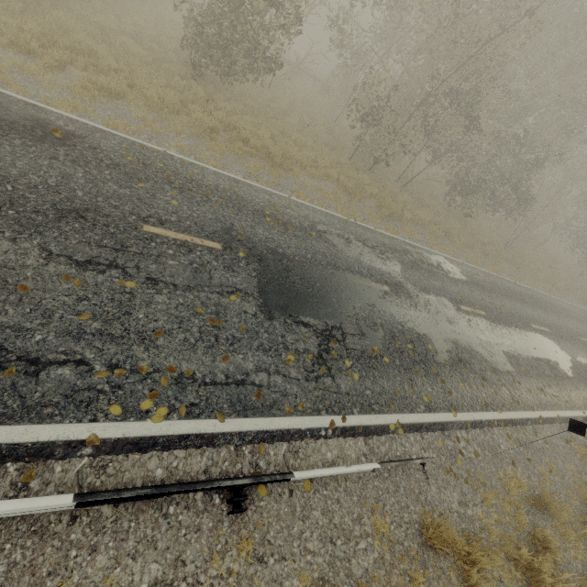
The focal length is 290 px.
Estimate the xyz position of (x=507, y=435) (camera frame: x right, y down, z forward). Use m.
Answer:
(5.17, 3.42, 7.09)

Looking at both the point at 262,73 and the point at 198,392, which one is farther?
the point at 262,73

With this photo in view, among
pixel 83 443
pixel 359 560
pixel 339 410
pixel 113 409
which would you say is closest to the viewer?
pixel 83 443

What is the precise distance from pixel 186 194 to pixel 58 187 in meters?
2.43

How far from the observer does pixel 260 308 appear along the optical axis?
5660 millimetres

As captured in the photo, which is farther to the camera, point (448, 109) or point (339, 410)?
point (448, 109)

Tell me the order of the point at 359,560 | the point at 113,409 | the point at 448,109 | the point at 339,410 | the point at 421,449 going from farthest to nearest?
the point at 448,109 → the point at 421,449 → the point at 339,410 → the point at 359,560 → the point at 113,409

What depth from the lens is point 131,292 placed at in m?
4.59

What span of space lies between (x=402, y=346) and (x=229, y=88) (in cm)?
1470

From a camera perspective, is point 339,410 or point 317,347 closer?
point 339,410

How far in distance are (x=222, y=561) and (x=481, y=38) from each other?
18.8 m

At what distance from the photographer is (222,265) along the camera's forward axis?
592 cm

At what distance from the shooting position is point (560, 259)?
105ft

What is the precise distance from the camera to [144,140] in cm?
806

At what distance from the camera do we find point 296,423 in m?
4.58

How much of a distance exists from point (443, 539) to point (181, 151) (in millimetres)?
10469

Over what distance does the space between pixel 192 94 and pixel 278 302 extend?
1065 cm

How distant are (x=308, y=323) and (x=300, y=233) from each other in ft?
10.6

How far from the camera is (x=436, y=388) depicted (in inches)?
265

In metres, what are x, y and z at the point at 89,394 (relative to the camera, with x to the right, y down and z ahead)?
(-2.45, 1.22, 3.52)

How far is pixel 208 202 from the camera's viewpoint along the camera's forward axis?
718 cm

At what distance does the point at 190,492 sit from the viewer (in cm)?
350

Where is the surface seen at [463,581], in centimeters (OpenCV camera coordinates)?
(254, 429, 438)
